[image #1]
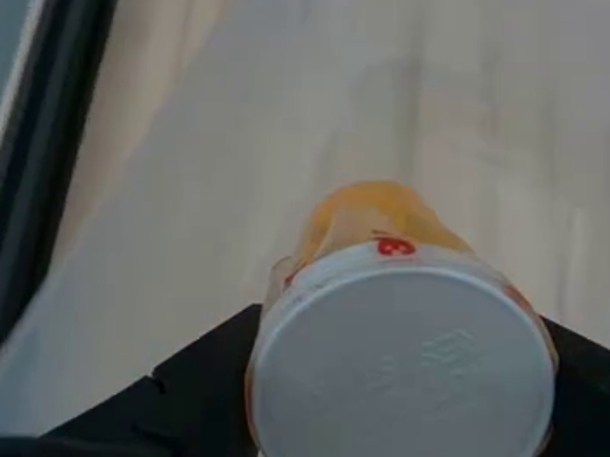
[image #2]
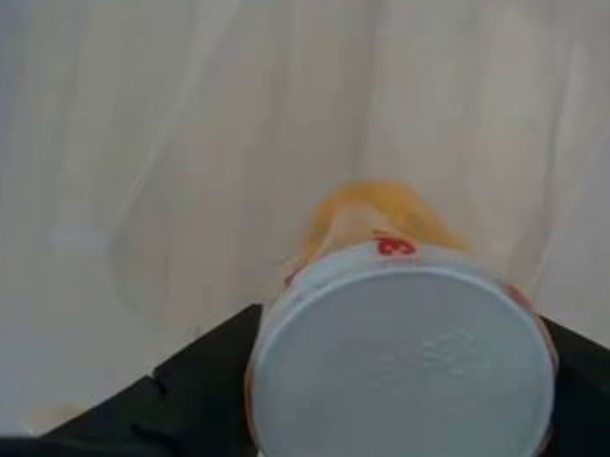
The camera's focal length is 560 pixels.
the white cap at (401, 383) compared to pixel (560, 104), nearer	The white cap at (401, 383)
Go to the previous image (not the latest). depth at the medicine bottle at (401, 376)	3.0in
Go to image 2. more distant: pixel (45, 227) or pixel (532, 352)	Pixel (45, 227)
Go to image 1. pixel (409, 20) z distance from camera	7.7in
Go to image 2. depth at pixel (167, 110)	6.0in
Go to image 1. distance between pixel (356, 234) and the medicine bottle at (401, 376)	1.0in
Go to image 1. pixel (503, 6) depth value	7.6in
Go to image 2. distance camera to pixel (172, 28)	6.1in
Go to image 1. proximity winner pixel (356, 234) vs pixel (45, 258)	Pixel (356, 234)
